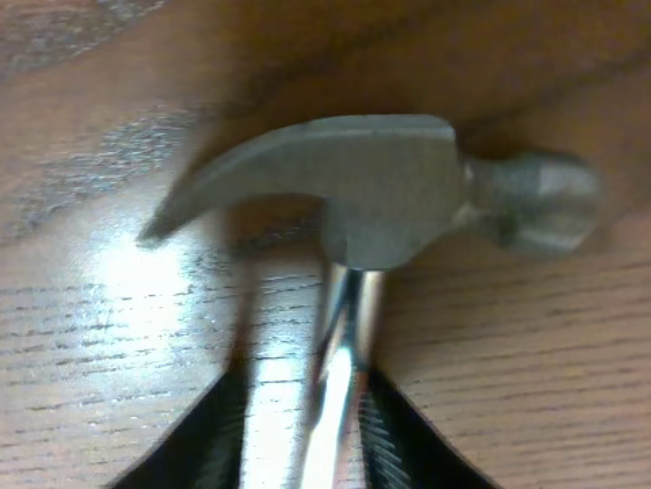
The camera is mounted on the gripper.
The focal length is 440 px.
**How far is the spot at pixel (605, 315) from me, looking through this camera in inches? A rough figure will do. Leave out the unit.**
4

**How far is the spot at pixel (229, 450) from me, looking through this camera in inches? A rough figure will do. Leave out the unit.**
3

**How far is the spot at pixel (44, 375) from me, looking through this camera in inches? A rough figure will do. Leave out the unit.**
4

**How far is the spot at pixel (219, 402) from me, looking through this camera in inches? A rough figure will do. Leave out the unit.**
3

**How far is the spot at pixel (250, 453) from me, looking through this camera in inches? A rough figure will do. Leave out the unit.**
4

